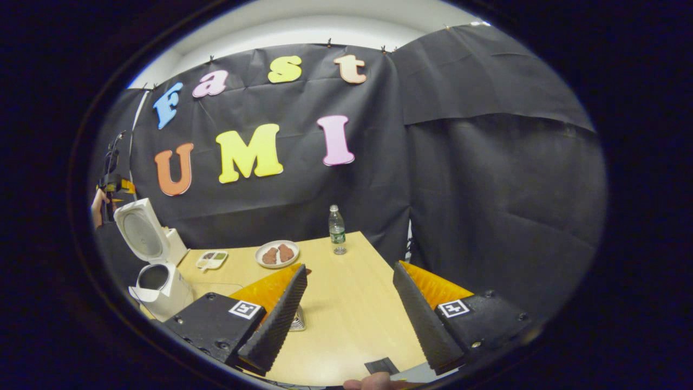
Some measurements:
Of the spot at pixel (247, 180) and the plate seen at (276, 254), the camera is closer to the plate seen at (276, 254).
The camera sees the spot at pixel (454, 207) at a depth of 74.5 centimeters.
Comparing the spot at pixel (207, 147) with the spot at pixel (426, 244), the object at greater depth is the spot at pixel (426, 244).
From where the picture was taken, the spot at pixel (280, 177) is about 83.6 centimeters away.
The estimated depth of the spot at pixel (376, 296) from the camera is 42.6 centimeters.
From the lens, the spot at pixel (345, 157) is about 90.5 centimeters away.
